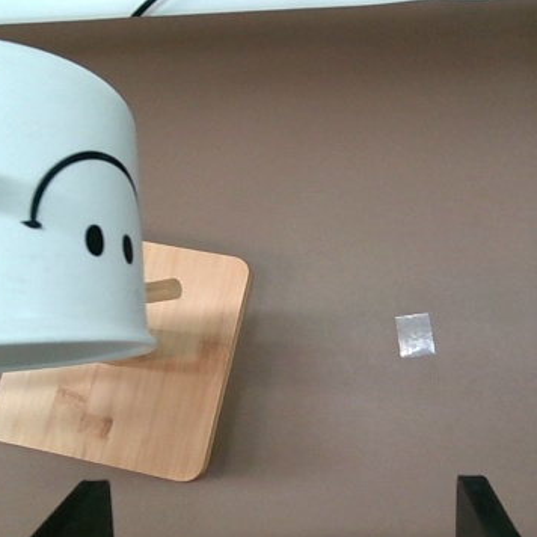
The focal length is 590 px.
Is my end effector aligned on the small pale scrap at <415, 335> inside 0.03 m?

no

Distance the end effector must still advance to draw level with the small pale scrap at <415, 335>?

25 cm

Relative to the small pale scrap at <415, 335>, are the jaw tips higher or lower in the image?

lower

